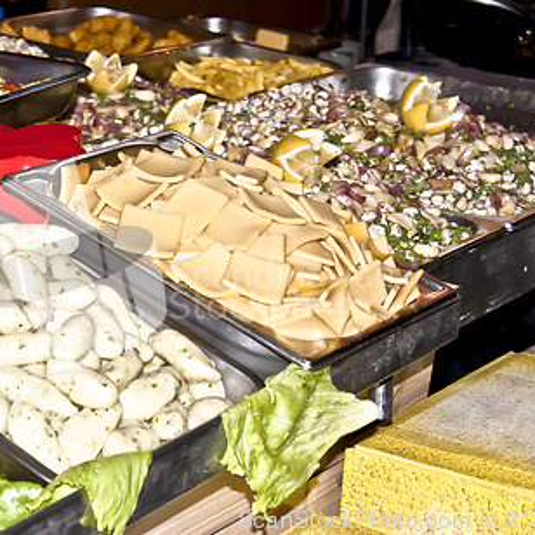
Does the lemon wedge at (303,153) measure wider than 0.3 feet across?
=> No.
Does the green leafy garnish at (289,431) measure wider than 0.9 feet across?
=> No.
